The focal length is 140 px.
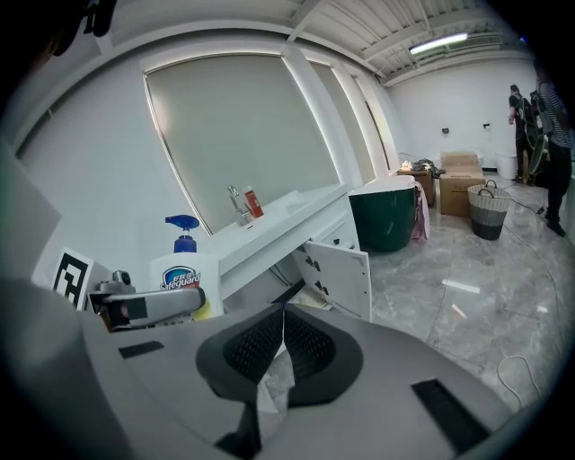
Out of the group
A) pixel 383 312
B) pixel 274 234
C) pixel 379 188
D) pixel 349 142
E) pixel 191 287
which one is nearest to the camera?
pixel 191 287

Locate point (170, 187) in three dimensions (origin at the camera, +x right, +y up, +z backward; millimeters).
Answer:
(-703, 281, -655)

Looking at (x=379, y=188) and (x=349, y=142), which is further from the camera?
(x=349, y=142)

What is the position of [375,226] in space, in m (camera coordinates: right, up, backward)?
(0.750, 0.056, -1.012)

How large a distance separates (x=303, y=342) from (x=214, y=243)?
802 millimetres

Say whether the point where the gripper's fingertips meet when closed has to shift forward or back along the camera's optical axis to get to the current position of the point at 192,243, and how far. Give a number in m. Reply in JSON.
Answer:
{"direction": "forward", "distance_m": 0.057}

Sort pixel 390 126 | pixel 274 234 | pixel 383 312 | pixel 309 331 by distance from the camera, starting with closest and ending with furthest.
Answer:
pixel 309 331 → pixel 274 234 → pixel 383 312 → pixel 390 126

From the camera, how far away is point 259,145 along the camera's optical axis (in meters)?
1.043

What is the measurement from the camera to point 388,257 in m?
1.067

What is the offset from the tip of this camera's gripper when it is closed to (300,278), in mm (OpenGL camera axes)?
(140, -363, -1097)

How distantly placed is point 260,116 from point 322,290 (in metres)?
1.489

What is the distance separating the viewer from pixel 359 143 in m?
1.747

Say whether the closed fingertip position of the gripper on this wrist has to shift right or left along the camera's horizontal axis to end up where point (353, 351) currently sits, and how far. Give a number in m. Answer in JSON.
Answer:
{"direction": "right", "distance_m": 0.038}

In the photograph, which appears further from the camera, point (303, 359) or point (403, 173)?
point (403, 173)

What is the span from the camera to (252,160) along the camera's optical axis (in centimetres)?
103.4

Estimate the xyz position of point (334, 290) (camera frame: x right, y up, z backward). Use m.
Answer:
(0.240, -0.282, -0.620)

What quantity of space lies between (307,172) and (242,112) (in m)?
0.844

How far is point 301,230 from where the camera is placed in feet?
1.872

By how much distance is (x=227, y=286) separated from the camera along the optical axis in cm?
44.1

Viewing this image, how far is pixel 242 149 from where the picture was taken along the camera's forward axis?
97.8 centimetres

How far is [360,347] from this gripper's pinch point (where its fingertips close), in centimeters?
7.2

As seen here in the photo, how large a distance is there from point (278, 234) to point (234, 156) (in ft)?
2.792

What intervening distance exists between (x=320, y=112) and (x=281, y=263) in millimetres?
1747

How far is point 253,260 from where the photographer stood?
18.85 inches

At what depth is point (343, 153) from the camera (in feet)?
4.600

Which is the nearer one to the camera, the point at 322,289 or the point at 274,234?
the point at 274,234

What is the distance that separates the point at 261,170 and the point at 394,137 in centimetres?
313.4
